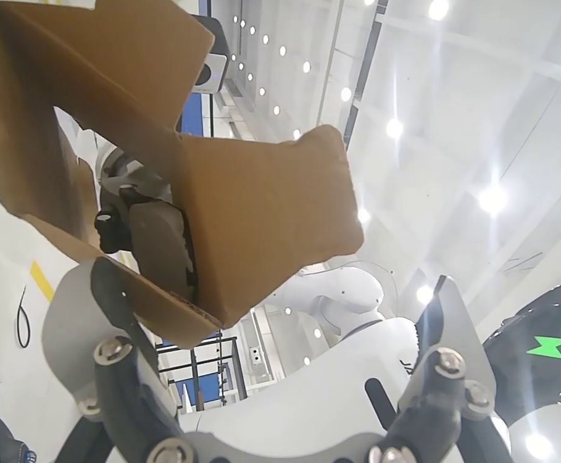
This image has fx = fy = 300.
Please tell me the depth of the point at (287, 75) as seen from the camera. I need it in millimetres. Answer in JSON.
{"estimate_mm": 7055}

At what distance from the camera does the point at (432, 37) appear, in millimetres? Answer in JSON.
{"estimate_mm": 4190}

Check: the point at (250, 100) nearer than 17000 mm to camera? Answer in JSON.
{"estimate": true}

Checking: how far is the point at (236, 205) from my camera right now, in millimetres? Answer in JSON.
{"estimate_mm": 103}

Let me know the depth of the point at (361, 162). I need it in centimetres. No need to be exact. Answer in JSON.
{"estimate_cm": 564}

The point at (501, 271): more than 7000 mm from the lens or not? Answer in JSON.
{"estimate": false}

